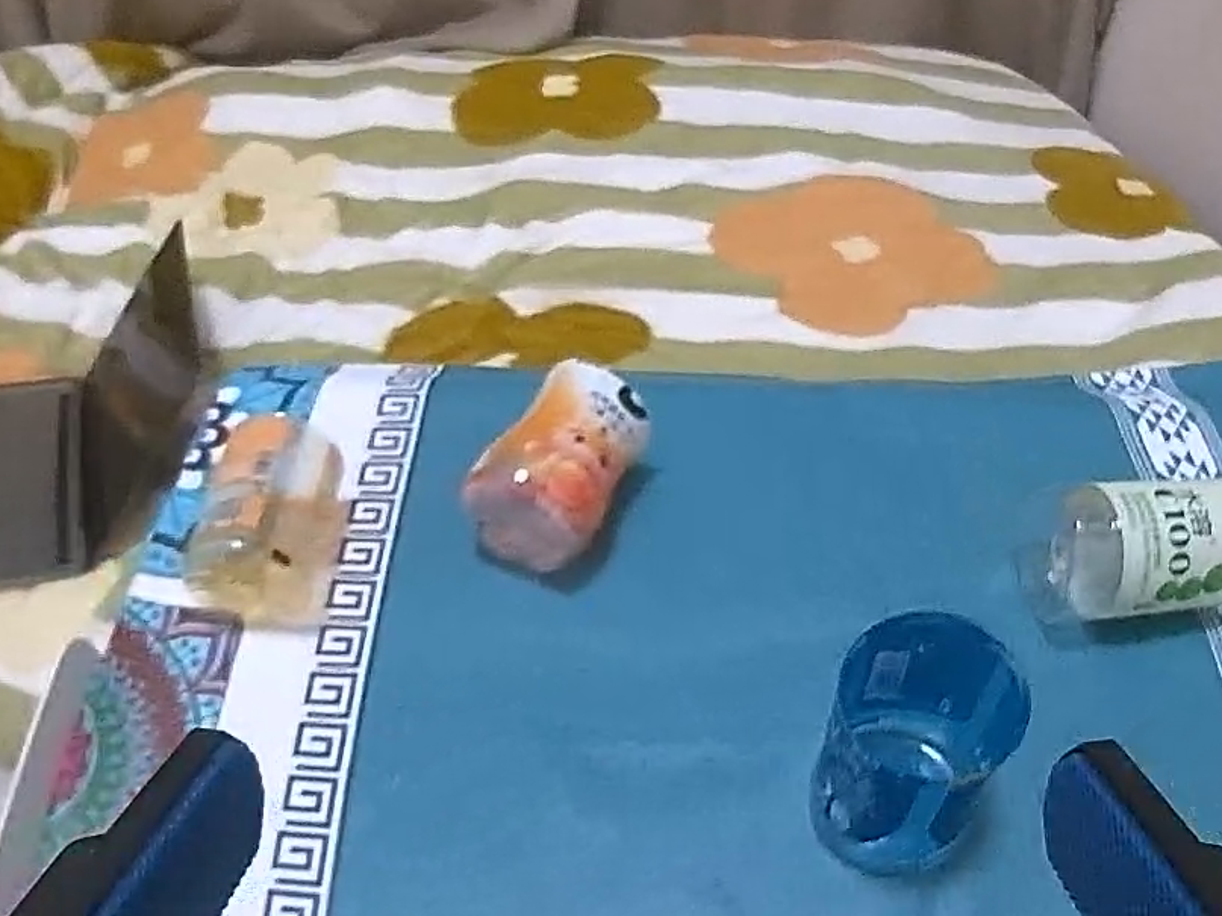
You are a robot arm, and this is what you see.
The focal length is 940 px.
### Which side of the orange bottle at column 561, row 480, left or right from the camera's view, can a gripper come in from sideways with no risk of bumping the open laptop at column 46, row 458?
right

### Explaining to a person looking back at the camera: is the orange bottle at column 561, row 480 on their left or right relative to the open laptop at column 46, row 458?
left

